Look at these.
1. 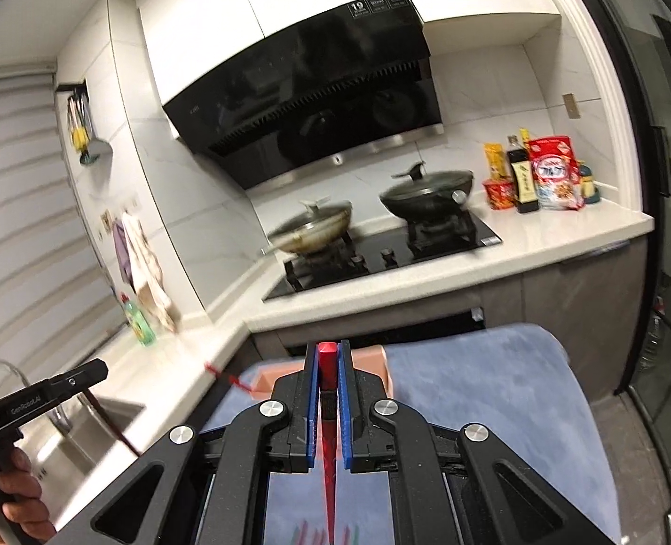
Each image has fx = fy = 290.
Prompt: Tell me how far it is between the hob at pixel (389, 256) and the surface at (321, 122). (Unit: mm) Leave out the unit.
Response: 573

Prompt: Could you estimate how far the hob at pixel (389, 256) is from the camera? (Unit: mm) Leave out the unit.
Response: 840

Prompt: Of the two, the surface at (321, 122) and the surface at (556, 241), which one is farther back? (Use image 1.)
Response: surface at (321, 122)

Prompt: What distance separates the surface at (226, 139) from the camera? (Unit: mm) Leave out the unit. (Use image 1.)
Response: 963

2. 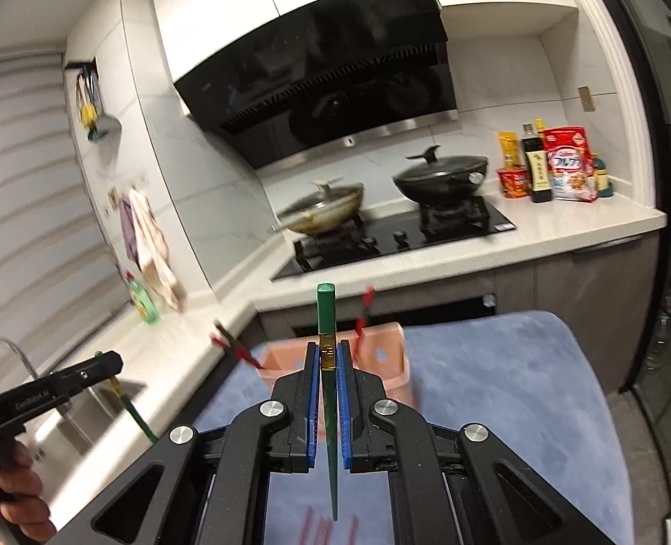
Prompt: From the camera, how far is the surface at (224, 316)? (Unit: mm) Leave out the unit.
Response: 786

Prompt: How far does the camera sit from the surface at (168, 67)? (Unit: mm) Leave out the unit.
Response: 759

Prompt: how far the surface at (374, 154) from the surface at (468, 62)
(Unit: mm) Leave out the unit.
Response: 594

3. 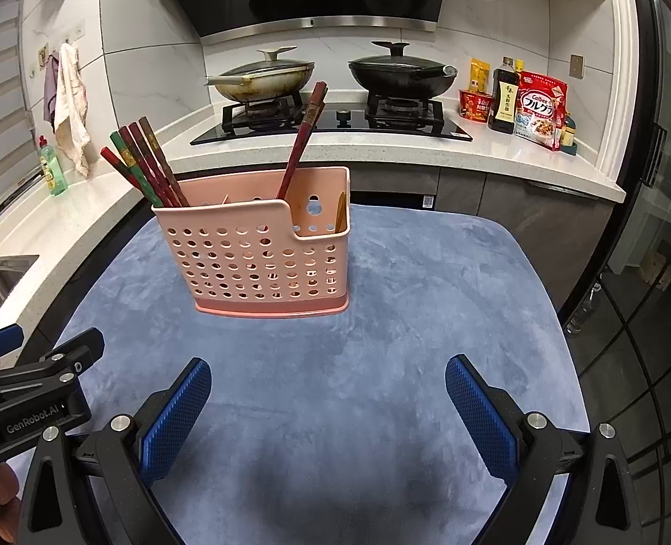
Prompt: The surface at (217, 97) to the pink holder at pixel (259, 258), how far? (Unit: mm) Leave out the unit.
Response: 1141

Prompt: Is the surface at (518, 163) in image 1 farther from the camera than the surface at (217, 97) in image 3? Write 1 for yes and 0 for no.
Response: 0

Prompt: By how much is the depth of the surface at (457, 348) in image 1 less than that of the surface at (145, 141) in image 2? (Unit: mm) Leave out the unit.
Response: 192

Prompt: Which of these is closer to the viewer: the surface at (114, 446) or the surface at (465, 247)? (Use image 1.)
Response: surface at (114, 446)

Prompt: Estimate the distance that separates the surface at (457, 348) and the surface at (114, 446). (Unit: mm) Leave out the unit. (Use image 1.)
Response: 766

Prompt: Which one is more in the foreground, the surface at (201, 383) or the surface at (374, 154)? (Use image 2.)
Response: surface at (201, 383)

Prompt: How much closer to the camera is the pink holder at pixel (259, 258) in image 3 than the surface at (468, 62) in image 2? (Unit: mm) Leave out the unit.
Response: 599

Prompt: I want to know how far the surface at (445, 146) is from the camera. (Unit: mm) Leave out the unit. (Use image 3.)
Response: 590

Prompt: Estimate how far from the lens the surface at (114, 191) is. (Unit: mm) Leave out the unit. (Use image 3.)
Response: 508

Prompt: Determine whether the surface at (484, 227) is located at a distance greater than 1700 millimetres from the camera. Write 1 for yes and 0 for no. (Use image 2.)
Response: 0

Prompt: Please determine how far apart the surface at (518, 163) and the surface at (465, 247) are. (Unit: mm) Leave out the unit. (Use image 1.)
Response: 381

